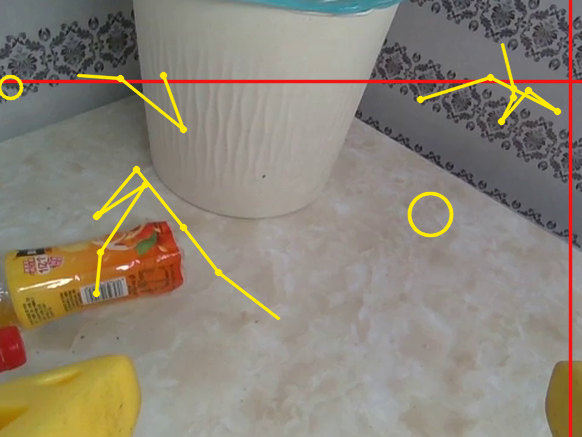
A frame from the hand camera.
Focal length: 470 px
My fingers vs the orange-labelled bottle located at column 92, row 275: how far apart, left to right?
Should be 19.5 centimetres to the left.
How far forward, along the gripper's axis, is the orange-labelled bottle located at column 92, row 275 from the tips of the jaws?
Approximately 23.3 centimetres.
